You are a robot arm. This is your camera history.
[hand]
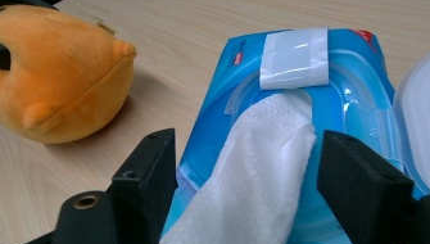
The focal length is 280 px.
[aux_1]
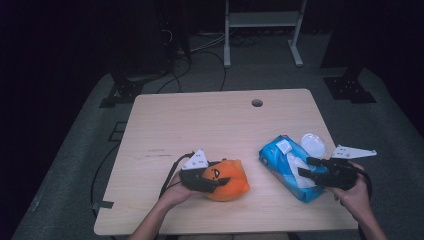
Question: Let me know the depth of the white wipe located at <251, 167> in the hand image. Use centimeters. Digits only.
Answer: 9.7

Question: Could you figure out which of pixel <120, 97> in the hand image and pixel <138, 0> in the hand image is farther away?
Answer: pixel <138, 0> in the hand image

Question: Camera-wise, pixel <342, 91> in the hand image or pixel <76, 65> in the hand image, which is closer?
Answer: pixel <342, 91> in the hand image

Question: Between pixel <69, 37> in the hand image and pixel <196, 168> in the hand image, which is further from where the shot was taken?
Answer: pixel <69, 37> in the hand image

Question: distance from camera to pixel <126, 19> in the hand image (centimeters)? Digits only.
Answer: 44.8

